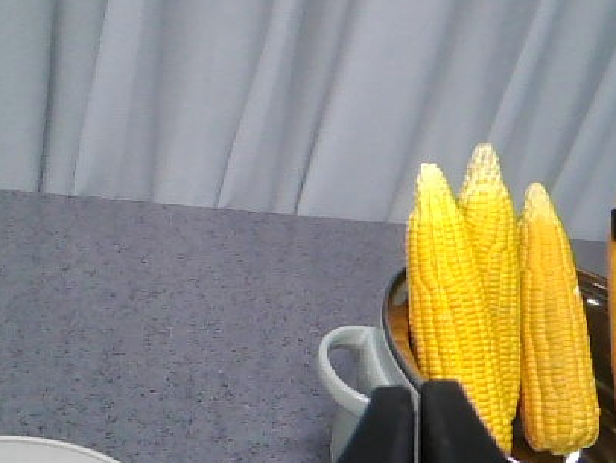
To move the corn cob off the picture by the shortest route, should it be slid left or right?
right
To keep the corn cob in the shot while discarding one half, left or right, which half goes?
left
